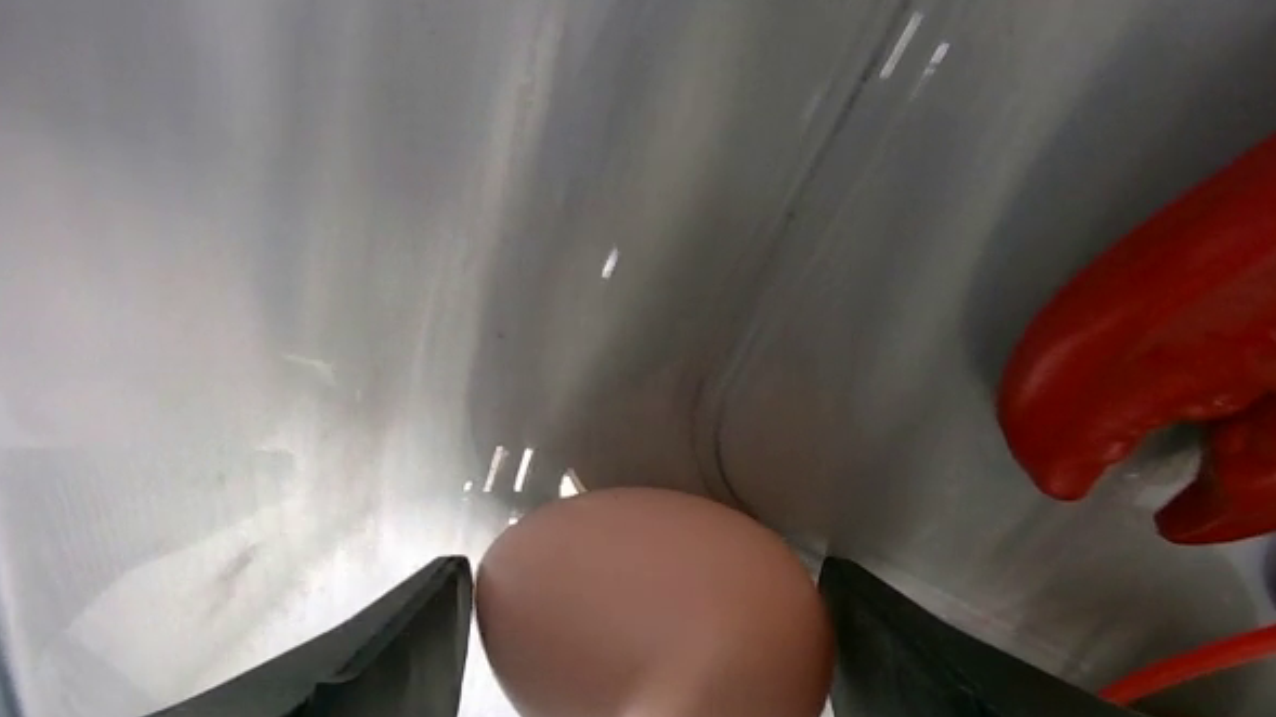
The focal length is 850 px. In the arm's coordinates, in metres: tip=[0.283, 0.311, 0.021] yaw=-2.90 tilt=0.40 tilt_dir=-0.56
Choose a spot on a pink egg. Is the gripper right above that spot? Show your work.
Pink egg: at (655, 631)
Where the gripper would land: (642, 579)
Gap right in the image ≈ 0.010 m
Gap up in the image ≈ 0.011 m (measured parallel to the ground, though from here the point appears below the landing spot)
Image right, in the arm's axes = (cos(yaw), sin(yaw)) = (cos(-2.90), sin(-2.90)) = (-0.971, -0.239)
Image up, in the arm's axes = (-sin(yaw), cos(yaw)) = (0.239, -0.971)
Move = gap right · image right + gap up · image up = 0.010 · (-0.971, -0.239) + 0.011 · (0.239, -0.971) = (-0.007, -0.013) m
Target = tip + move = (0.283, 0.311) + (-0.007, -0.013) = (0.276, 0.298) m
Distance to move = √((-0.007)² + (-0.013)²) = 0.015 m
Lined up (within 0.02 m)? 0.015 < 0.02, so yes
